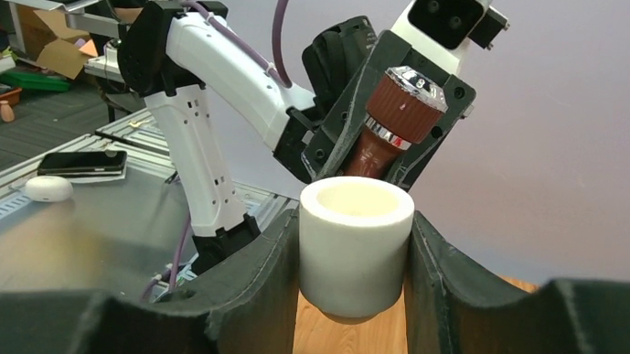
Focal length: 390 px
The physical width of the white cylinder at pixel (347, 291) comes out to 3.1cm.
